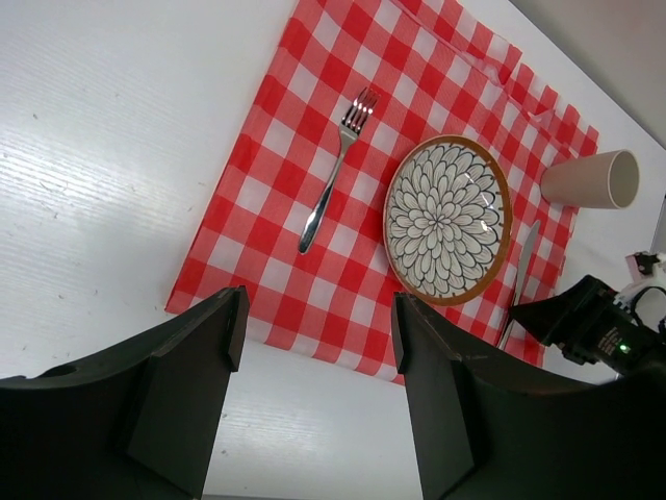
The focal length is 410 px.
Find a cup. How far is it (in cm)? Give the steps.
Position in the image: (599, 181)
Edge pixels: (586, 158), (593, 207)
Apparent span = √((593 − 586)² + (207 − 158)²) = 49 px
True span ≈ 6.8 cm
Depth = focal length × true span ÷ apparent span = 410 × 6.8 ÷ 49 = 56.9 cm
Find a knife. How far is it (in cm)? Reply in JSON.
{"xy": [528, 249], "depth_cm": 60.5}
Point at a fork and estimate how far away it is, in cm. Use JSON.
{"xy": [355, 119], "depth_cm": 45.4}
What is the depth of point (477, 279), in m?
0.529
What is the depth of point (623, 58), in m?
0.606
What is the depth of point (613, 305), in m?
0.471
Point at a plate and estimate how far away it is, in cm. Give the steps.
Position in the image: (447, 208)
Edge pixels: (447, 135), (447, 304)
Apparent span = 304 − 135 = 169 px
True span ≈ 20.3 cm
Depth = focal length × true span ÷ apparent span = 410 × 20.3 ÷ 169 = 49.2 cm
